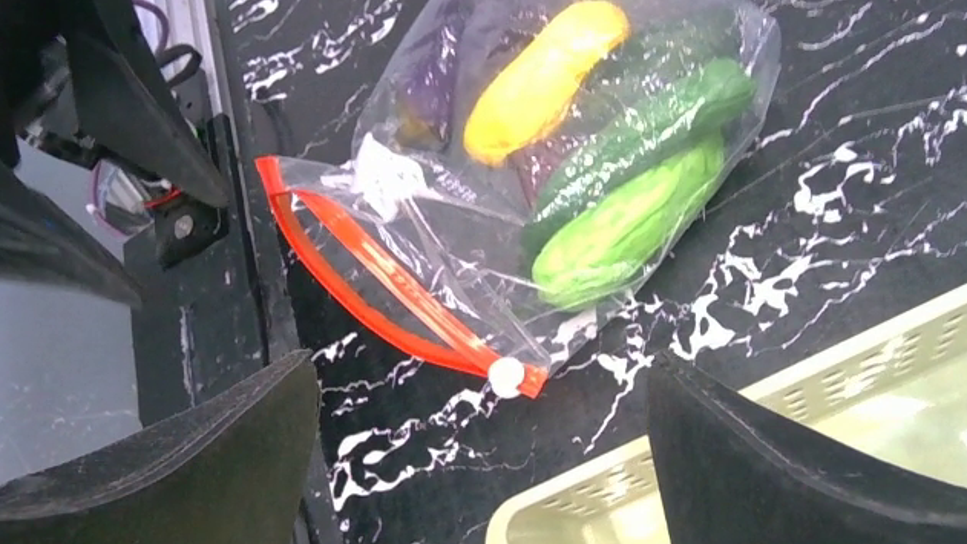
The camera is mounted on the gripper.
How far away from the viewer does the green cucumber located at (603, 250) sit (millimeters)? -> 330 mm
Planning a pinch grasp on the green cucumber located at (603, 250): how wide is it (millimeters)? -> 38 mm
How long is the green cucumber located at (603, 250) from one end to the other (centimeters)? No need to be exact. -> 11 cm
